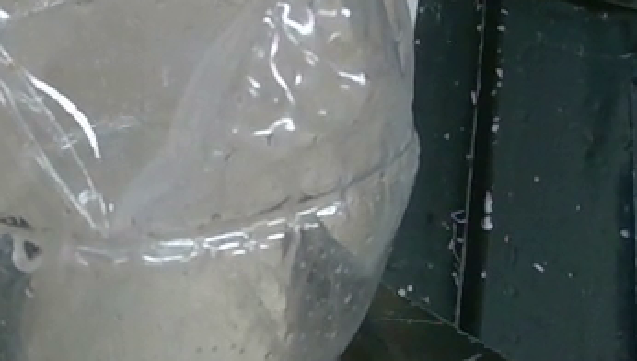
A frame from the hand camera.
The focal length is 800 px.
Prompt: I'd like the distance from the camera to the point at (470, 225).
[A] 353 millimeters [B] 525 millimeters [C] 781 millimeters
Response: [A]

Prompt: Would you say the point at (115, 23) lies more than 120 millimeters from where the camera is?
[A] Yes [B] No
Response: [B]

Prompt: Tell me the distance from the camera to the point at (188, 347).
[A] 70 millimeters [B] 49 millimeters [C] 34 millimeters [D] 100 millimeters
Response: [A]

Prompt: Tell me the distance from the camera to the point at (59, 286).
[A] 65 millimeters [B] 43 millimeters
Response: [A]

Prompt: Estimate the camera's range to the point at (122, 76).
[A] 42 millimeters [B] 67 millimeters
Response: [B]

